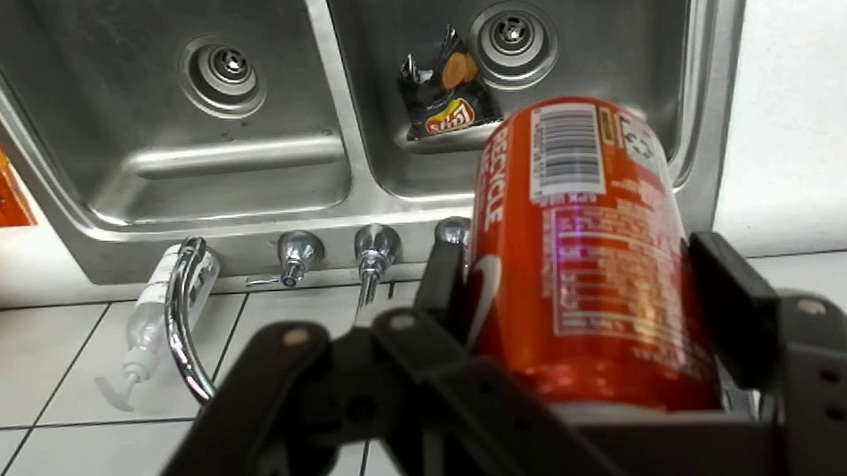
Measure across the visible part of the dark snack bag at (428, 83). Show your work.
Real size ≈ 9.9 cm
Edge pixels: (399, 91), (477, 72)
Size in pixels = sqrt((477 - 399)^2 + (91 - 72)^2) = 80 px
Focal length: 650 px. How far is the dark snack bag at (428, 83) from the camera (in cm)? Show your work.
Depth = focal length * real size / size in pixels = 650 * 9.9 / 80 = 80.4 cm
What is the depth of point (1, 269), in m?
0.89
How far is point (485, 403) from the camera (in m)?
0.09
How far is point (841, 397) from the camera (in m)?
0.09
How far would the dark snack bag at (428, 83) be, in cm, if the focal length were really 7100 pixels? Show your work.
Depth = focal length * real size / size in pixels = 7100 * 9.9 / 80 = 878.6 cm
